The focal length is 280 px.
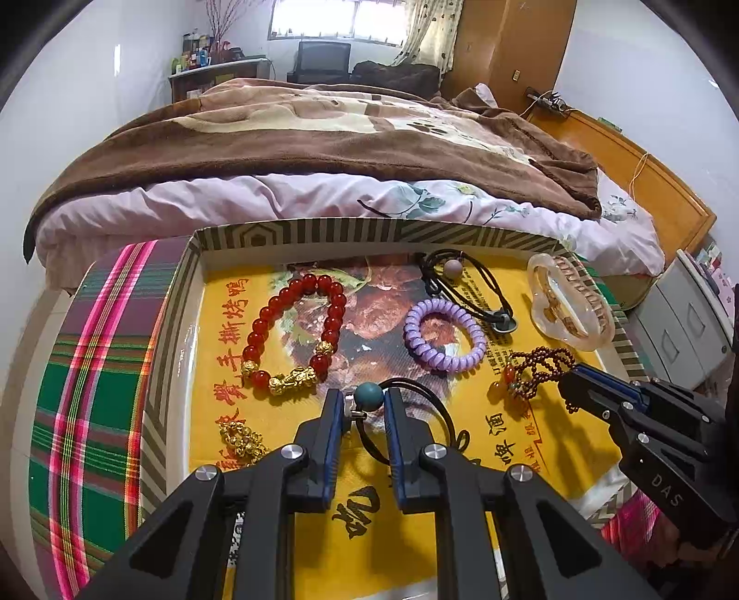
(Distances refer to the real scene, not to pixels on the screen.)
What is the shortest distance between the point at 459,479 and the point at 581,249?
0.675 meters

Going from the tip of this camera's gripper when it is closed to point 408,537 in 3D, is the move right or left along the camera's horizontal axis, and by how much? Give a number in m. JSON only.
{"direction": "right", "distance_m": 0.019}

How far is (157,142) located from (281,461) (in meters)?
0.664

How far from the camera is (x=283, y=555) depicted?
1.74 inches

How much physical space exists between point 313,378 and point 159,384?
0.077m

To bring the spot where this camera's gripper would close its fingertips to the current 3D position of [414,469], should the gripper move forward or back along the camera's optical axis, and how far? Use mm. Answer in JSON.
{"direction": "back", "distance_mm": 57}

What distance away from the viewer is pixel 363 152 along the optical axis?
483 millimetres

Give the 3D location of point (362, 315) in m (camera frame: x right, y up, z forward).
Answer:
(-0.003, 0.004, 0.176)

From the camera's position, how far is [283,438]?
0.408 ft

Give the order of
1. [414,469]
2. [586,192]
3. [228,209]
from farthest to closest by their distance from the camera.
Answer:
[586,192], [228,209], [414,469]

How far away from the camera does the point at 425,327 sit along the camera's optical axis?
0.177m

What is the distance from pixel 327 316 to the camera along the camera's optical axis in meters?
0.172

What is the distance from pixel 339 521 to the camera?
0.342ft

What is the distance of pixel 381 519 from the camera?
10.7 centimetres

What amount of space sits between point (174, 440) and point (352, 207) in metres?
0.362

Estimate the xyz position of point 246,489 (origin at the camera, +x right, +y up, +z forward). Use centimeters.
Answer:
(-3.5, -4.8, 6.7)

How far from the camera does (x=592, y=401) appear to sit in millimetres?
114

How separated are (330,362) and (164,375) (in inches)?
3.50

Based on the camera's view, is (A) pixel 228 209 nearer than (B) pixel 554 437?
No

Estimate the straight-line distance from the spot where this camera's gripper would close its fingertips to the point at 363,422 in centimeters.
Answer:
1.5

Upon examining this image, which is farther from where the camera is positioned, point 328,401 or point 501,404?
point 501,404

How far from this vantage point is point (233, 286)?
17.8 centimetres

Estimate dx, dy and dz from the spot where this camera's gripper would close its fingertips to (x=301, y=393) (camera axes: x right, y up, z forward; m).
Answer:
(-0.033, -0.002, 0.009)

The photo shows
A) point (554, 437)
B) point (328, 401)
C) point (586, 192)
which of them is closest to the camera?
point (328, 401)

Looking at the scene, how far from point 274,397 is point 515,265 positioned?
0.781 feet

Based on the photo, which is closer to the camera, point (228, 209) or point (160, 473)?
point (160, 473)

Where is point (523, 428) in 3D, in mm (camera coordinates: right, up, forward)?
(95, -63, 143)
